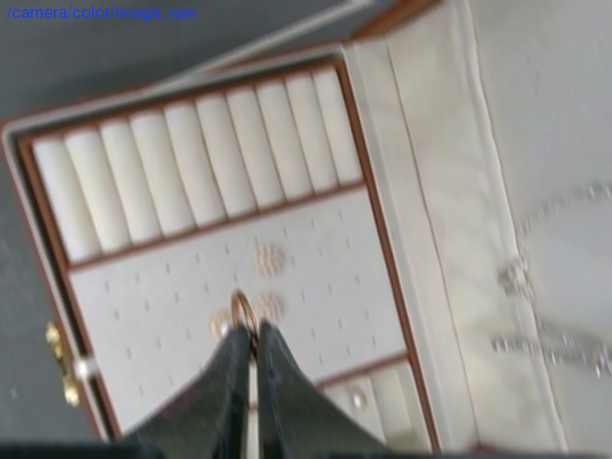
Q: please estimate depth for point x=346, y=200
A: roughly 27.4 cm
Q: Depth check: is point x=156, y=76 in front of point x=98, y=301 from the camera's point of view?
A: no
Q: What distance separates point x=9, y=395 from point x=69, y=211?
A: roughly 12.8 cm
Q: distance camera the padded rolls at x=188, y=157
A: roughly 25.6 cm
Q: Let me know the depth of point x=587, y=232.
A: roughly 21.6 cm
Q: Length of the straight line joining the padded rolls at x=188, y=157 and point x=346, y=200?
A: roughly 7.9 cm
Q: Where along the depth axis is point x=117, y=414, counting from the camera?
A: roughly 24.8 cm
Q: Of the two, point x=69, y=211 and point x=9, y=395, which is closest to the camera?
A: point x=69, y=211
